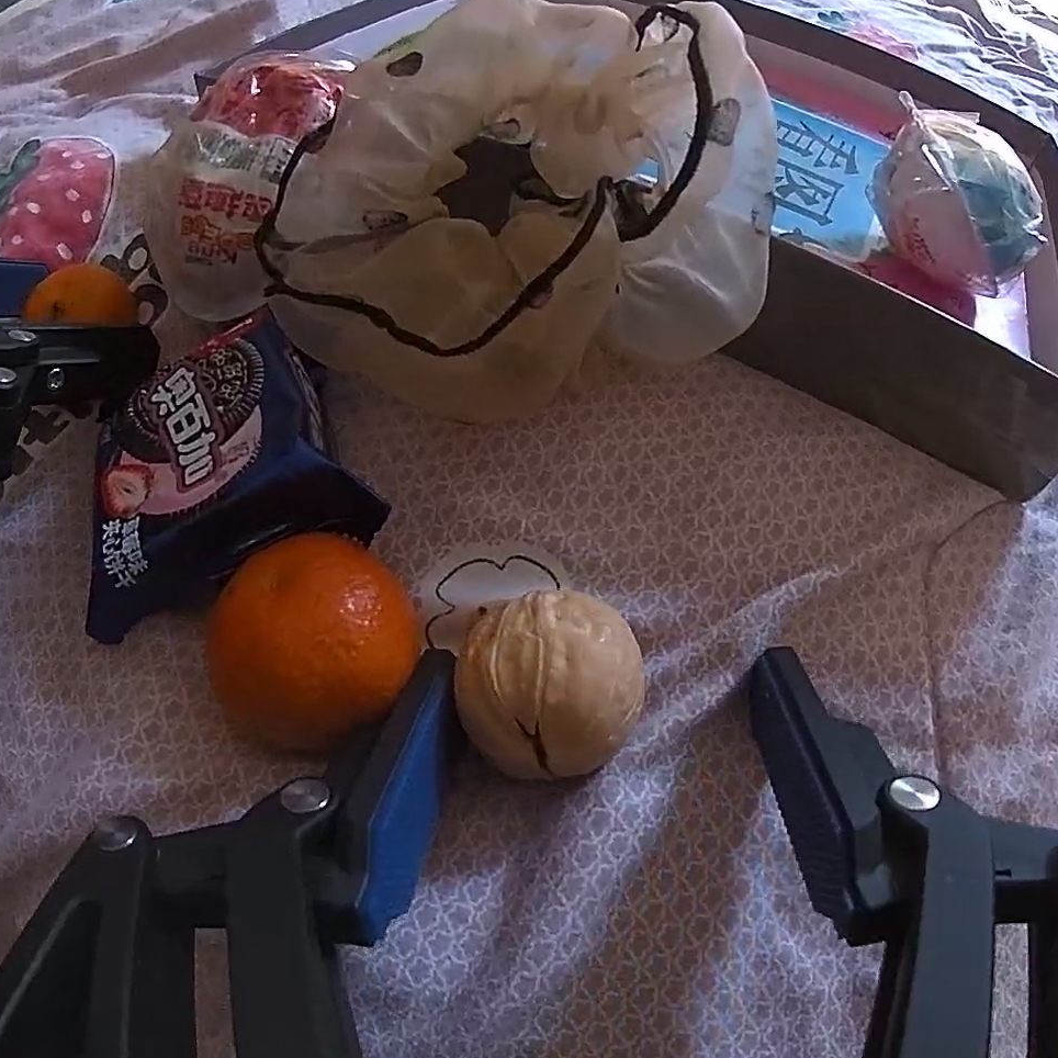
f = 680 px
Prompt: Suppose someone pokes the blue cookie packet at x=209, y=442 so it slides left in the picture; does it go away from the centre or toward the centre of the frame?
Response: away from the centre

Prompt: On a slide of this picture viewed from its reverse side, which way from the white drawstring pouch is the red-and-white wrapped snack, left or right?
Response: right

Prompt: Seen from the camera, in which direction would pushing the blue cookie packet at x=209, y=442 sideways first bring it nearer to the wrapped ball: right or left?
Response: right

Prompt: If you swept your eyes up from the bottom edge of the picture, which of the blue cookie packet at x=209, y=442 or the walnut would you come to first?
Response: the walnut

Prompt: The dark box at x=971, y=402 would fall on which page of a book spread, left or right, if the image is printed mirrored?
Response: left

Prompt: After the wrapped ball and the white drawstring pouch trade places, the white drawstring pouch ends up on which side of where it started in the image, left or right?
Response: right

